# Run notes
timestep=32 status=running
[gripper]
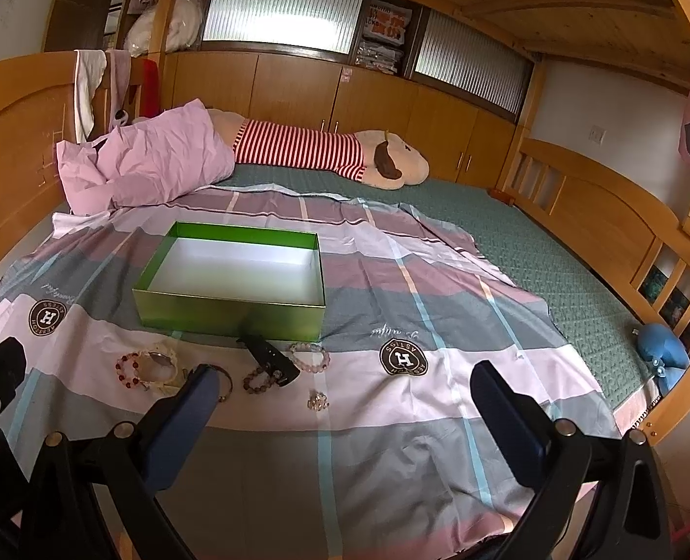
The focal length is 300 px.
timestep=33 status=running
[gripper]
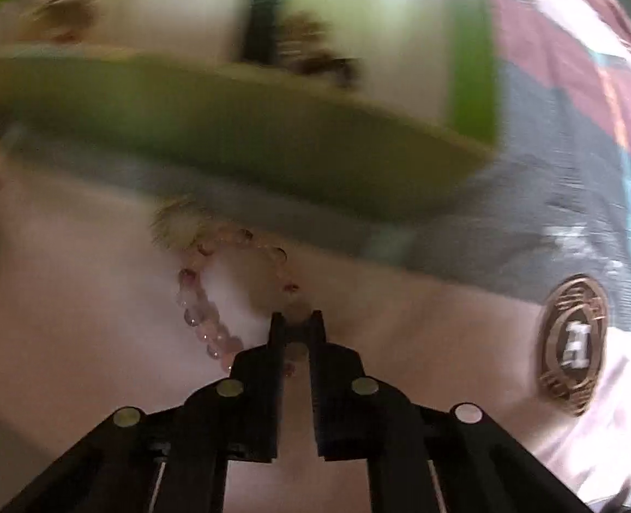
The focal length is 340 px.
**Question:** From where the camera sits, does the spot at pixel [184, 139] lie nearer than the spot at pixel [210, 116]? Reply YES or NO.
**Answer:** NO

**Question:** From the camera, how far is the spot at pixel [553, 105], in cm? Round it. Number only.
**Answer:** 17

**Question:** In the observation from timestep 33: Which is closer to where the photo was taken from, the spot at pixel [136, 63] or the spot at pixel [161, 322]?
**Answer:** spot at pixel [136, 63]

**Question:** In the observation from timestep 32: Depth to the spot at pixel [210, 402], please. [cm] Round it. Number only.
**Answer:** 10

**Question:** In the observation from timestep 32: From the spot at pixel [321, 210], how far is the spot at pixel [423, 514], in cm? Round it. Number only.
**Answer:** 77

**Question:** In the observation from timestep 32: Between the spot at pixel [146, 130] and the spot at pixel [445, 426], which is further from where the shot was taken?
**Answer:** spot at pixel [146, 130]

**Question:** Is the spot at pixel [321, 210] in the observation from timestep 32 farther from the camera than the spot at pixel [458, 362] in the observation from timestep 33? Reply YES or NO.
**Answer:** YES

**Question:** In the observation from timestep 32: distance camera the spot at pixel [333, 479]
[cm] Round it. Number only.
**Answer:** 28

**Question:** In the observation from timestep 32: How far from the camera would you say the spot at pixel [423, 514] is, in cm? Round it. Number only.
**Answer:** 25

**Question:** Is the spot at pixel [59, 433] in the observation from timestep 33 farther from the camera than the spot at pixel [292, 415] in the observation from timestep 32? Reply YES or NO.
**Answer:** NO

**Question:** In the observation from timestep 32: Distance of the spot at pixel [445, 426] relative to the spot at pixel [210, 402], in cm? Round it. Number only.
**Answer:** 36

